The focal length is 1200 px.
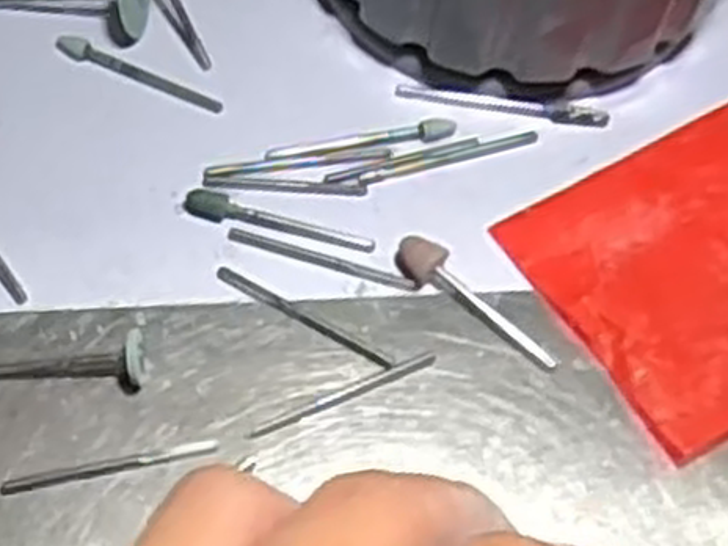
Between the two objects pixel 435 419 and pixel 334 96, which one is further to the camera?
pixel 334 96

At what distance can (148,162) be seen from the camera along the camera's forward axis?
0.275 m

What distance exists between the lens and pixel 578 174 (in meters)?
0.286

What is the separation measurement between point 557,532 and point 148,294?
0.099m

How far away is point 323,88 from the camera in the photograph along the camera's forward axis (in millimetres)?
293

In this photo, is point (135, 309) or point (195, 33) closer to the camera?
point (135, 309)

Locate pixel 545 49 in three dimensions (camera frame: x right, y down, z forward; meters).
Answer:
(0.040, -0.050, 0.279)

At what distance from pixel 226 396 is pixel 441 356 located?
47 mm

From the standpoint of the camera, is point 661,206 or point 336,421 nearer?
point 336,421

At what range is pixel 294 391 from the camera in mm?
250

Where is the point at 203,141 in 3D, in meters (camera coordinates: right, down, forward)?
(-0.038, -0.031, 0.280)

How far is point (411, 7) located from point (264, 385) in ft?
0.310

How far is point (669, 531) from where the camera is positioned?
0.795ft

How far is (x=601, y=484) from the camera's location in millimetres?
246

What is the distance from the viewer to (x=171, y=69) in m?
0.290

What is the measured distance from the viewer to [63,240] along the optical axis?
0.263 meters

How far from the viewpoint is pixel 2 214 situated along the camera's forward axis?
0.864 feet

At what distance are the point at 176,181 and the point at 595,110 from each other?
10.2 cm

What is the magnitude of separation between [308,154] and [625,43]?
0.249 feet

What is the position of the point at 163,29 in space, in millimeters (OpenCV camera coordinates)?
(-50, -61, 298)

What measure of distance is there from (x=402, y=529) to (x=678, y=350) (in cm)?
10.4
